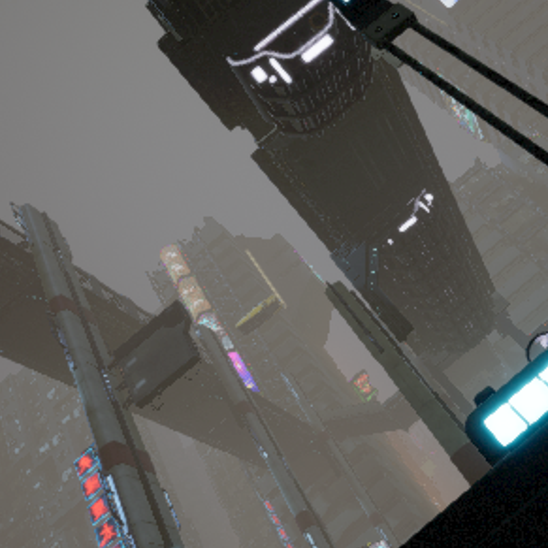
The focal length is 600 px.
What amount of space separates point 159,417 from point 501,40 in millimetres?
62922

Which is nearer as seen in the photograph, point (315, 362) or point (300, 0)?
point (300, 0)

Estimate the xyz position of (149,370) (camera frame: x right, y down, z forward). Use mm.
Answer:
(-5018, 4154, 27047)

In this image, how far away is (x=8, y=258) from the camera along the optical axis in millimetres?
33471

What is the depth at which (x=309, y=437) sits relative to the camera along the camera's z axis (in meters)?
56.0

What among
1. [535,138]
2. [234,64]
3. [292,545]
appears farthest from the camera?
[535,138]

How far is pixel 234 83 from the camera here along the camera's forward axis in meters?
16.8

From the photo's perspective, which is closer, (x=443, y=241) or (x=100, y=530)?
(x=100, y=530)

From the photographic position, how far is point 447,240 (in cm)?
2575

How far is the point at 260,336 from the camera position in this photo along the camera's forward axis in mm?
72754

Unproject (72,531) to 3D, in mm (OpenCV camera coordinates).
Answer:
(-23079, 30872, 76717)

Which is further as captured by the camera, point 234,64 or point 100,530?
point 100,530

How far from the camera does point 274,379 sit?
2693 inches

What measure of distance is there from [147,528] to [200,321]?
60589 mm

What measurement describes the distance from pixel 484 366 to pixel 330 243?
121ft

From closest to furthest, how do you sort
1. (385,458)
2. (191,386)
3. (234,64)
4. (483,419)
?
(483,419) → (234,64) → (191,386) → (385,458)

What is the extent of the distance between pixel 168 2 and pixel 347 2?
7739 mm

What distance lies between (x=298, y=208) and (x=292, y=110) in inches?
279

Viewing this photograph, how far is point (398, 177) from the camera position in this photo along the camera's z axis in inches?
920

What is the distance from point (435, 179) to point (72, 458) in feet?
236

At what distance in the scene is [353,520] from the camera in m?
58.1

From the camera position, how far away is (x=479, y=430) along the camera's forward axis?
4.17 m

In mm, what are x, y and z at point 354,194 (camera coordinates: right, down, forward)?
(3206, -2987, 22983)
